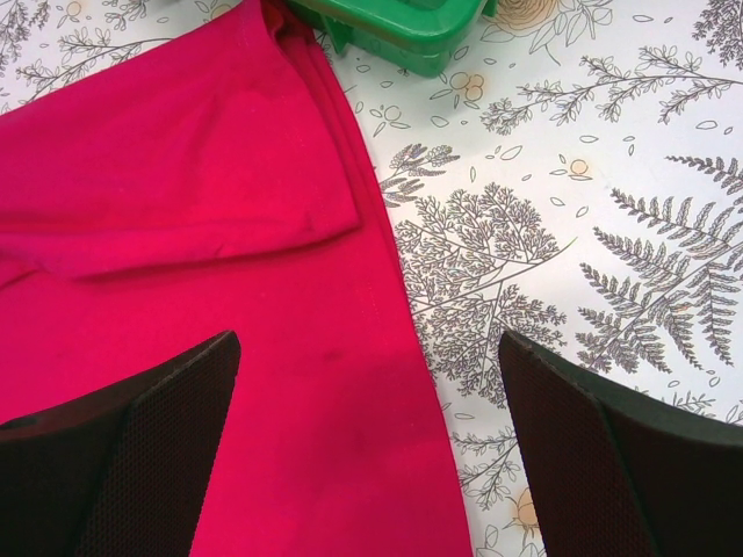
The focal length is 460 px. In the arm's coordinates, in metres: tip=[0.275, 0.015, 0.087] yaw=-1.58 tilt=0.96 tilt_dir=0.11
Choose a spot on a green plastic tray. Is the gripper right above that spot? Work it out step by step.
Green plastic tray: pixel (416, 34)
Where the gripper would land: (395, 334)
Error right in the picture: about 0.016 m
Error up in the picture: about 0.113 m
Picture right, in the arm's axes = (cos(yaw), sin(yaw)) = (cos(-1.58), sin(-1.58)) = (-0.009, -1.000)
Picture up, in the arm's axes = (-sin(yaw), cos(yaw)) = (1.000, -0.009)
Move = error right * picture right + error up * picture up = 0.016 * (-0.009, -1.000) + 0.113 * (1.000, -0.009) = (0.113, -0.017) m
Goal = tip + move = (0.275, 0.015) + (0.113, -0.017) = (0.388, -0.002) m
Distance to move = sqrt(0.113^2 + (-0.017)^2) = 0.114 m
Lined up (within 0.02 m)? 0.114 >= 0.02, so no
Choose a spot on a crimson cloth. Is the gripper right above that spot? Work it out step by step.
Crimson cloth: pixel (189, 197)
Where the gripper would land: (395, 334)
Error right in the picture: about -0.107 m
Error up in the picture: about 0.071 m
Picture right, in the arm's axes = (cos(yaw), sin(yaw)) = (cos(-1.58), sin(-1.58)) = (-0.009, -1.000)
Picture up, in the arm's axes = (-sin(yaw), cos(yaw)) = (1.000, -0.009)
Move = error right * picture right + error up * picture up = -0.107 * (-0.009, -1.000) + 0.071 * (1.000, -0.009) = (0.072, 0.106) m
Goal = tip + move = (0.275, 0.015) + (0.072, 0.106) = (0.347, 0.121) m
Distance to move = sqrt(0.072^2 + 0.106^2) = 0.128 m
Lined up (within 0.02 m)? 0.128 >= 0.02, so no
